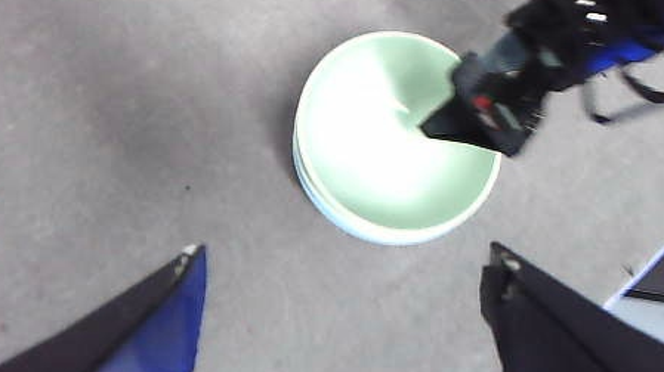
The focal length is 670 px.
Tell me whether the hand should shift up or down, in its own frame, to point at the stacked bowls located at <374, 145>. down
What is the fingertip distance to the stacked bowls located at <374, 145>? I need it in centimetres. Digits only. 37.3
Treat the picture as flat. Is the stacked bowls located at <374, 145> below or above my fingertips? above
